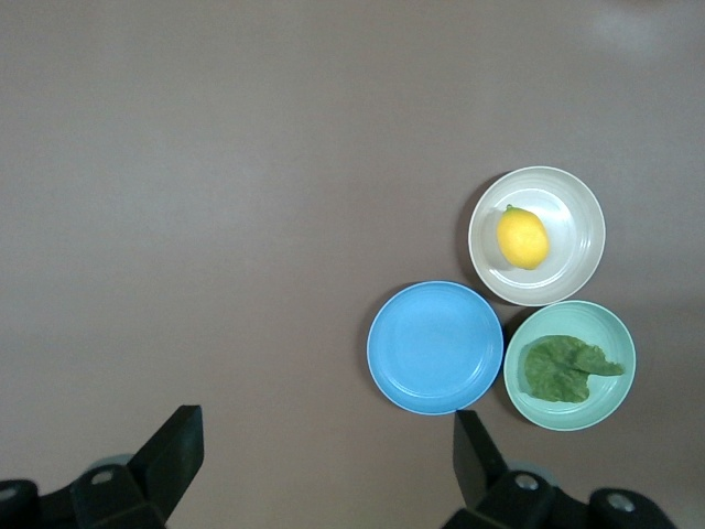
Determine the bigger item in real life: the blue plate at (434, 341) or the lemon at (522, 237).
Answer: the blue plate
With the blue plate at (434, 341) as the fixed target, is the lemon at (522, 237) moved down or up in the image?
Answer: down
